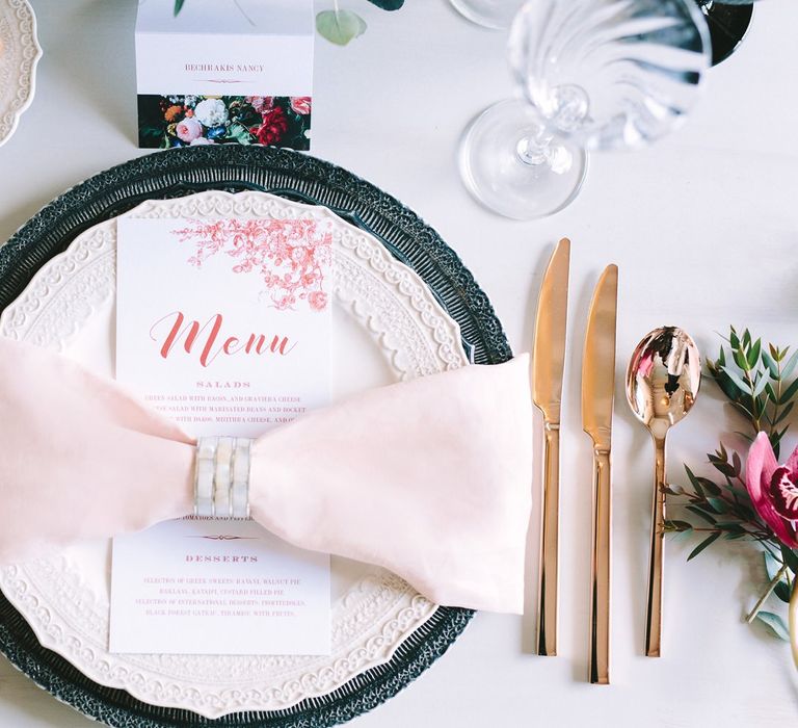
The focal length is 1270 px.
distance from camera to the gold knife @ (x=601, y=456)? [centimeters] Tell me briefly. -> In camera coordinates, the gold knife @ (x=601, y=456) has a depth of 68.8 centimeters.
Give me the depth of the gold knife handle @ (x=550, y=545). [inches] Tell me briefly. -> The range from the camera to the gold knife handle @ (x=550, y=545) is 26.8 inches.
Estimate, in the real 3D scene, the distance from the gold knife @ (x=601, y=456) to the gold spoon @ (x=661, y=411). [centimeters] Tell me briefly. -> distance from the gold knife @ (x=601, y=456) to the gold spoon @ (x=661, y=411) is roughly 4.1 centimeters
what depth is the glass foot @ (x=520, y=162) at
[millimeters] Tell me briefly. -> Measured from the camera, the glass foot @ (x=520, y=162) is 703 millimeters away.
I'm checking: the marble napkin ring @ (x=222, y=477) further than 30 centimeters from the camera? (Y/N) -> Y
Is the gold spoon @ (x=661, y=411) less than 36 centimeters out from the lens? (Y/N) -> N
